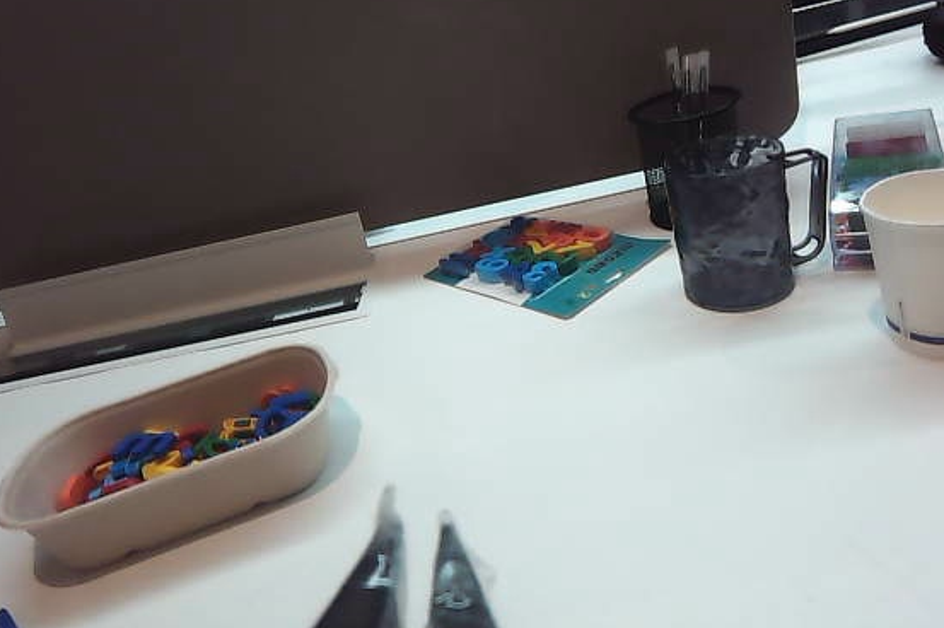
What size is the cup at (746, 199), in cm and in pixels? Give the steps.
Physical size ≈ 12.1 cm
Edges: (746, 137), (746, 309)
Size in the image = 309 − 137 = 172 px
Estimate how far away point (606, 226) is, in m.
0.693
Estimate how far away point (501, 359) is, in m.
0.527
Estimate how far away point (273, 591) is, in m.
0.379
